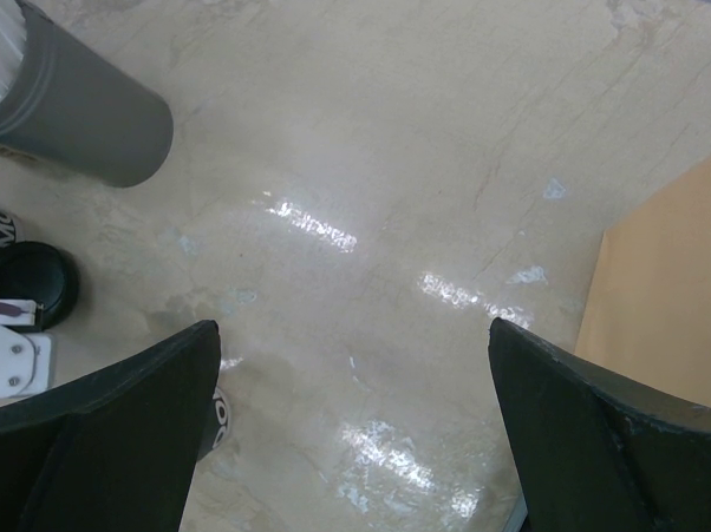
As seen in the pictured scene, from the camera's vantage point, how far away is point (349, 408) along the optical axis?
1.274 ft

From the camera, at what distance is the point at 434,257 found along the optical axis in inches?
15.16

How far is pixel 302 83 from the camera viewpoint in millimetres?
431

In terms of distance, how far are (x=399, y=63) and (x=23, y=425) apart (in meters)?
0.409

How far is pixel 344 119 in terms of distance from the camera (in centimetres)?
41.7

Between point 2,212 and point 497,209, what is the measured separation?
490 mm

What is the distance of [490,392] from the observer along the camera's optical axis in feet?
1.190

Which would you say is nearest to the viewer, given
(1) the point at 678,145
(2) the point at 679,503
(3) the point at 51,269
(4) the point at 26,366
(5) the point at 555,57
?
(2) the point at 679,503

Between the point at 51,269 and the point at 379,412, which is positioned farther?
the point at 51,269

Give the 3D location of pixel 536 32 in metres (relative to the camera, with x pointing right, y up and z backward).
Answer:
(0.151, 0.194, -0.385)

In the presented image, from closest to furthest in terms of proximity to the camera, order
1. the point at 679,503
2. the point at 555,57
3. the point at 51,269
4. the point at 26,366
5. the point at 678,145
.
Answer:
the point at 679,503
the point at 26,366
the point at 678,145
the point at 555,57
the point at 51,269

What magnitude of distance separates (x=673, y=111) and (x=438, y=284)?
22.4 cm

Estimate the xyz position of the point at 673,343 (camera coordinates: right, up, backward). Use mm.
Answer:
(135, -33, -193)

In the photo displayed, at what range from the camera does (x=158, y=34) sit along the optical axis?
1.559ft

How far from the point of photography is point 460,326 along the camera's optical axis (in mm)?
374

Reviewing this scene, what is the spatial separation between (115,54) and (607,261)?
507 millimetres

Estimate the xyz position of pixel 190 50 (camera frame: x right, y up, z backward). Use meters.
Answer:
(-0.164, 0.216, -0.464)

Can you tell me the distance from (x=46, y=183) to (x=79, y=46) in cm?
19.6

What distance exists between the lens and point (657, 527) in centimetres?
6.8

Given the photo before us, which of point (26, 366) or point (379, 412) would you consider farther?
point (379, 412)

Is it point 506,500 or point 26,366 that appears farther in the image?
point 506,500

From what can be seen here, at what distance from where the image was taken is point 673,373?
187 millimetres

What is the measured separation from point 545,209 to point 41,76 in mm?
380
